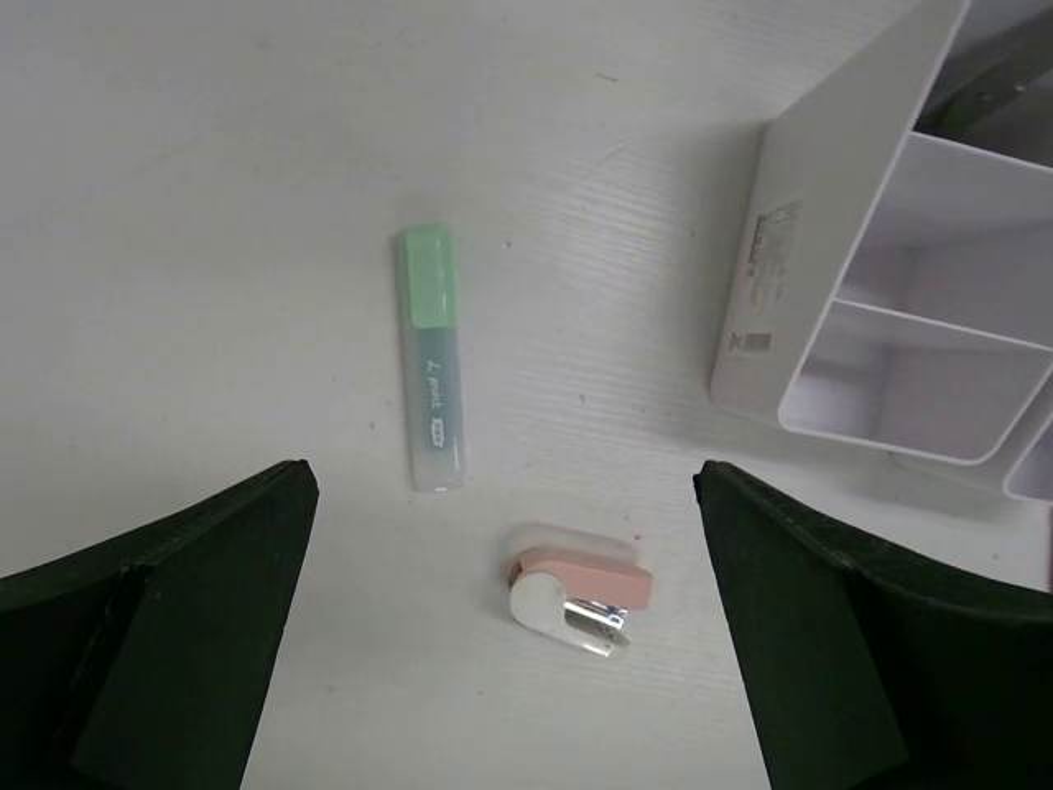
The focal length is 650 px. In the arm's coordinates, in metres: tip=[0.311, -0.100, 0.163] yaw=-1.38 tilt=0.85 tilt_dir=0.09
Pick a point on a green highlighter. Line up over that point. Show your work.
Green highlighter: at (425, 247)
Where the gripper would land: (480, 423)
Offset right in the image ≈ -0.024 m
Offset up in the image ≈ 0.078 m
Image right, in the arm's axes = (cos(yaw), sin(yaw)) = (cos(-1.38), sin(-1.38)) = (0.190, -0.982)
Image up, in the arm's axes = (-sin(yaw), cos(yaw)) = (0.982, 0.190)
Move = offset right × image right + offset up × image up = -0.024 × (0.190, -0.982) + 0.078 × (0.982, 0.190) = (0.072, 0.038) m
Target = tip + move = (0.311, -0.100) + (0.072, 0.038) = (0.383, -0.062) m
Length of the move = √(0.072² + 0.038²) = 0.081 m
Lined up before the move (within 0.02 m)? 0.081 ≥ 0.02, so no
